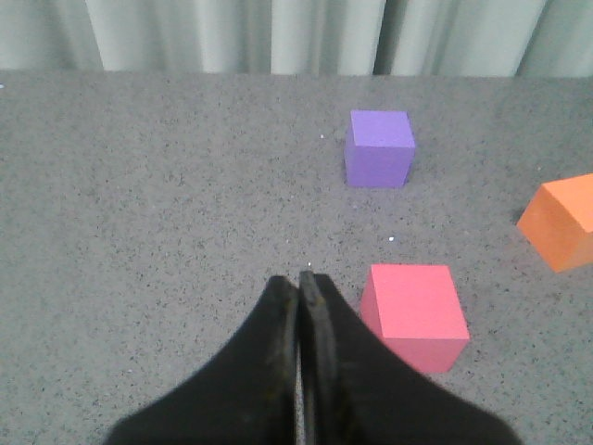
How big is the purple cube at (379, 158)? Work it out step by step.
Actual size ≈ 8.1 cm
Opposite edges: (379, 111), (379, 186)
Size in pixels = 186 - 111 = 75 px
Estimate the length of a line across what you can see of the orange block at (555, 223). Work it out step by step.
Actual size ≈ 8.3 cm
Opposite edges: (555, 181), (555, 270)
Size in pixels = 270 - 181 = 89 px
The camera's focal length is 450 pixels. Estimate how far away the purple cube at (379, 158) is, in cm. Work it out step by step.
Distance from the camera = focal length * actual size / size in pixels = 450 * 8.1 / 75 = 48.6 cm
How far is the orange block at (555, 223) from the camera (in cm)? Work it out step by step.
Distance from the camera = focal length * actual size / size in pixels = 450 * 8.3 / 89 = 42.0 cm
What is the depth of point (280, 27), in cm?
60.6
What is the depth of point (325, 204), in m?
0.48
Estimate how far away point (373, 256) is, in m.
0.43
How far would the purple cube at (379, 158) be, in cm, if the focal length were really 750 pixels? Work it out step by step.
Distance from the camera = focal length * actual size / size in pixels = 750 * 8.1 / 75 = 81.0 cm
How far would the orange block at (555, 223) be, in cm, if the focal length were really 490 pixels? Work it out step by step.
Distance from the camera = focal length * actual size / size in pixels = 490 * 8.3 / 89 = 45.7 cm
